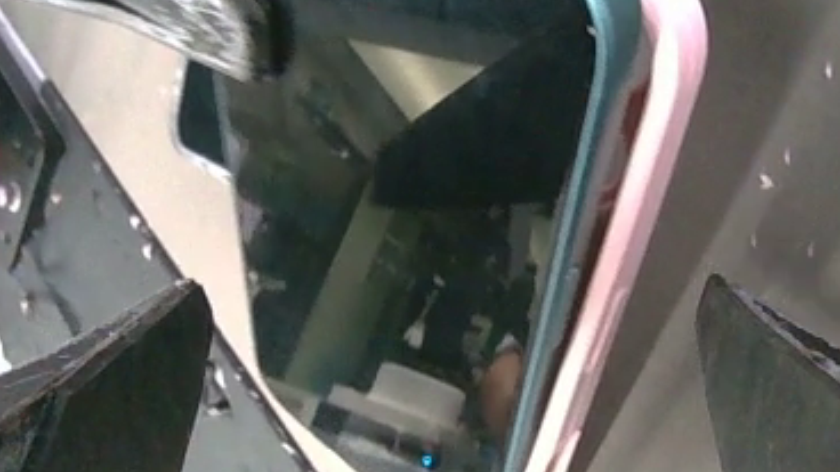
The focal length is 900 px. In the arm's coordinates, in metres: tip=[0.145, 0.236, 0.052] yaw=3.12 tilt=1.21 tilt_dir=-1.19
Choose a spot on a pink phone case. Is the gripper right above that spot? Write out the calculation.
Pink phone case: at (672, 5)
Spot straight below the gripper: (454, 304)
Offset right in the image ≈ 0.056 m
Offset up in the image ≈ 0.032 m
Image right, in the arm's axes = (cos(yaw), sin(yaw)) = (cos(3.12), sin(3.12)) = (-1.000, 0.022)
Image up, in the arm's axes = (-sin(yaw), cos(yaw)) = (-0.022, -1.000)
Move = offset right × image right + offset up × image up = 0.056 × (-1.000, 0.022) + 0.032 × (-0.022, -1.000) = (-0.057, -0.031) m
New position = tip + move = (0.145, 0.236) + (-0.057, -0.031) = (0.088, 0.205) m
Distance to move = √((-0.057)² + (-0.031)²) = 0.065 m
Lined up (within 0.02 m)? 0.065 ≥ 0.02, so no
